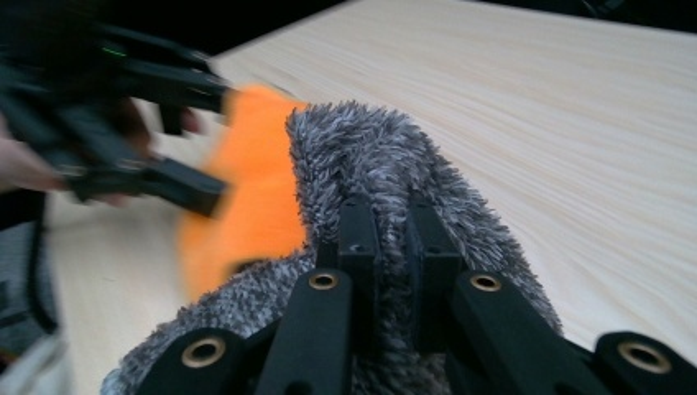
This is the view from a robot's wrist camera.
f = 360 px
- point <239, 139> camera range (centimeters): 17.8
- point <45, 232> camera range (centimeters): 30.3
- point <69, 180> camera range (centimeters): 15.2
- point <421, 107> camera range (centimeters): 35.1
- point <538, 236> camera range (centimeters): 22.3
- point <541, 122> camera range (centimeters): 30.4
